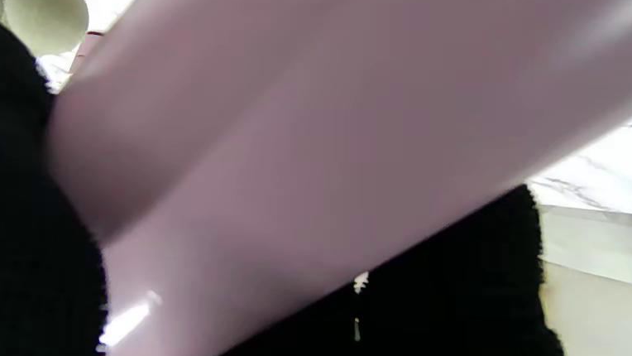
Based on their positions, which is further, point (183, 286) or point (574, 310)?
point (574, 310)

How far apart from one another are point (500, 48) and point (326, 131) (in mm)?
30

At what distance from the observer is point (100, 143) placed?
83 mm

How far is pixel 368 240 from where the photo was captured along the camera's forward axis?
9.1 centimetres

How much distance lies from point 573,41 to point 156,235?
79 mm

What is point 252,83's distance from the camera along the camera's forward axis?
76 mm

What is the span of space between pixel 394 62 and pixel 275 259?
43mm

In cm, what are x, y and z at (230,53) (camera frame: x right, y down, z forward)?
(-1.4, -2.1, 7.6)

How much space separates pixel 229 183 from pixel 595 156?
11.53 inches

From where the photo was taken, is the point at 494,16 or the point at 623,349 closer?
the point at 494,16

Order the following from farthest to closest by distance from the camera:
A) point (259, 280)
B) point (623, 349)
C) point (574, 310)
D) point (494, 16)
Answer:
point (574, 310) > point (623, 349) > point (259, 280) > point (494, 16)

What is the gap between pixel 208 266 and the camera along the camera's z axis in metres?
0.090

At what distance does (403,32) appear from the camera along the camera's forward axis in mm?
73

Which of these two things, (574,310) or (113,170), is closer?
(113,170)

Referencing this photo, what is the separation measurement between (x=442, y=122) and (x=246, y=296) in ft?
0.170

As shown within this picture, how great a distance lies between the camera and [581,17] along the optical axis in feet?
0.235

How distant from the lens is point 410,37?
7.3cm

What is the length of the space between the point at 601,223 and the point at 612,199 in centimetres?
17.9

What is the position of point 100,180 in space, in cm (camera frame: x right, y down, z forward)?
(-4.1, 0.1, 8.4)

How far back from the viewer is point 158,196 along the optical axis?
84 millimetres

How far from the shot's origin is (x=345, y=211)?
8.7cm

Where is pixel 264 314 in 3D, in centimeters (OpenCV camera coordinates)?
(-1.1, 3.0, 9.6)

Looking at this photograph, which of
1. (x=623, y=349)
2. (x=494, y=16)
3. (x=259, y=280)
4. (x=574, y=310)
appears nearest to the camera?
(x=494, y=16)
